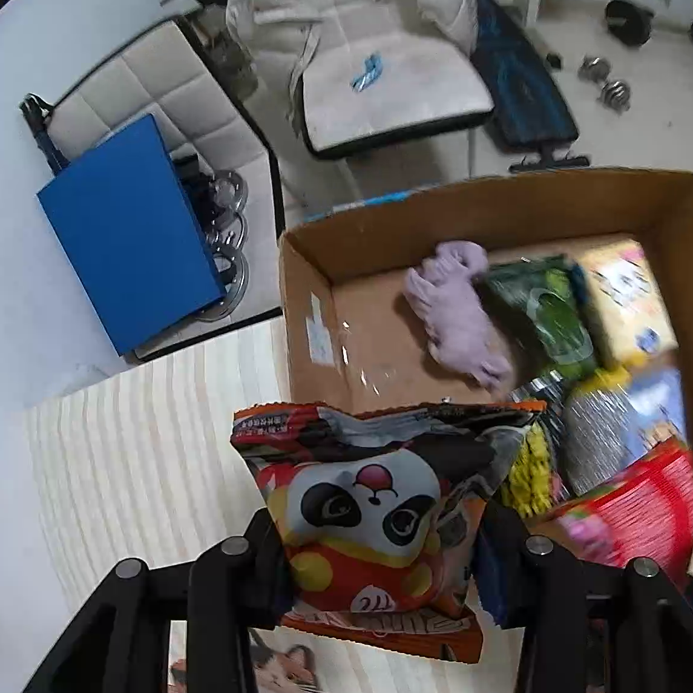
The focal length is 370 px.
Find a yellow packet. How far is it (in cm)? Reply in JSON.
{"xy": [633, 305], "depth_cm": 23.3}
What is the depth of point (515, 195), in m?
0.217
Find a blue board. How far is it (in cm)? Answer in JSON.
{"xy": [134, 239], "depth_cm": 55.5}
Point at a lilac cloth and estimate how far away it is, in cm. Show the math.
Location: (457, 318)
Endpoints: (437, 245), (471, 378)
Span in the image = sqrt((471 - 437)^2 + (378 - 245)^2) = 137 px
True span: about 10.2 cm
Distance = focal length * true span / span in the image = 370 * 10.2 / 137 = 27.5 cm
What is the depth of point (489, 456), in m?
0.084
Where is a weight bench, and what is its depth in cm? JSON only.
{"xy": [527, 100], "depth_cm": 87.7}
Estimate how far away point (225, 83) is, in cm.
48.9
